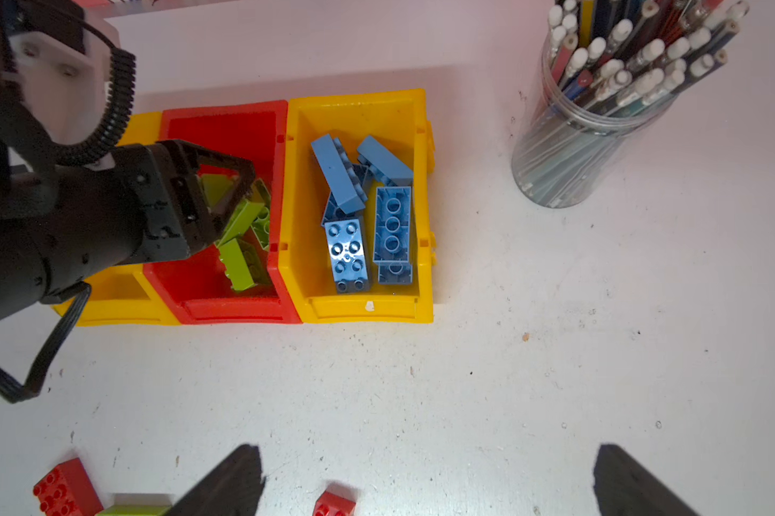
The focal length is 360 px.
which is wider irl, the studs-up red brick at pixel <67, 496> or the yellow bin at pixel <388, 115>? yellow bin
Which vertical direction in the image is the studs-up red brick at pixel <67, 496> from the yellow bin at pixel <388, 115>? Answer up or down. down
If the studs-up red brick at pixel <67, 496> were picked up and set down at the yellow bin at pixel <388, 115>, which way would it have moved across the image: left or right? right
